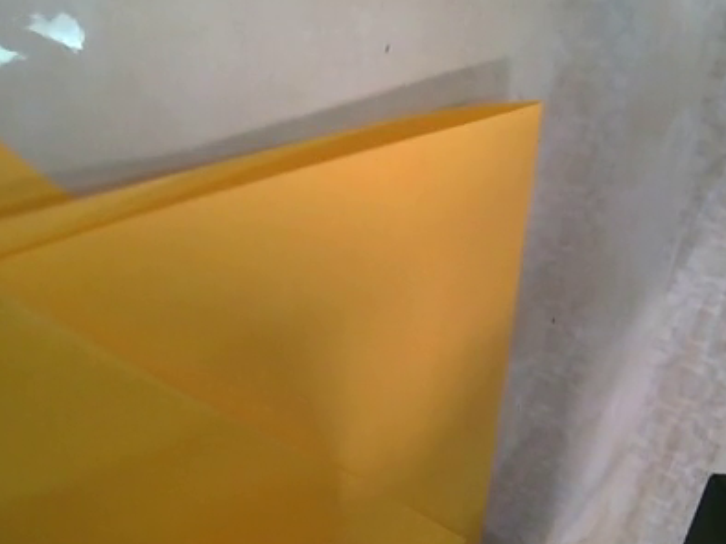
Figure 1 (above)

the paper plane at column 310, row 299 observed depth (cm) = 7.2
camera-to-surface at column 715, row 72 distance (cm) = 18.4
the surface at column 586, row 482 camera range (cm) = 18.8
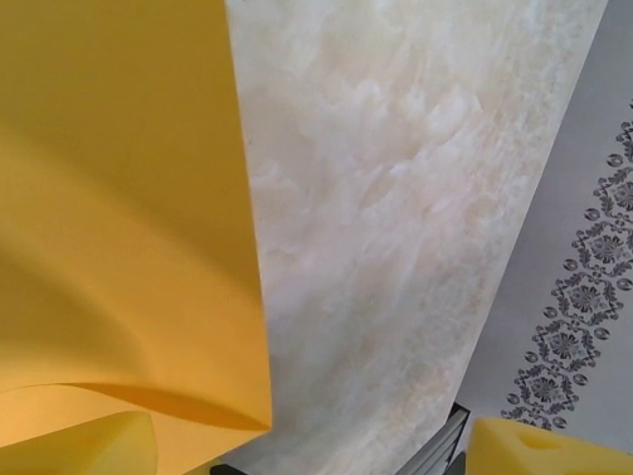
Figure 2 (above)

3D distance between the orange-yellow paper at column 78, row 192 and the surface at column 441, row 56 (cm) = 17.4
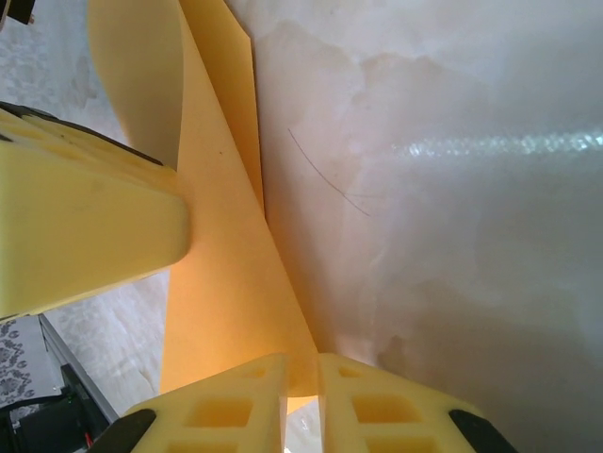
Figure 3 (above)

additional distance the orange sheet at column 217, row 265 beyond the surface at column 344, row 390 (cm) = 4.3
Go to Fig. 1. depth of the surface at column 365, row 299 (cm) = 7.9
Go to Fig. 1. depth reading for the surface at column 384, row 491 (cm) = 9.3
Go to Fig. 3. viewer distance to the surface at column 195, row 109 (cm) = 12.1
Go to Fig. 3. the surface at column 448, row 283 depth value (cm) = 7.8
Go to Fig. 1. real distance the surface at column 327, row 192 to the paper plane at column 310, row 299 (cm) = 1.1
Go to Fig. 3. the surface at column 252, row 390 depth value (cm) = 7.1
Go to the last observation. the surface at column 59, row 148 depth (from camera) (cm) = 9.2
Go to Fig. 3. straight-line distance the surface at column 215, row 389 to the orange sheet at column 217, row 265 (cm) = 4.7
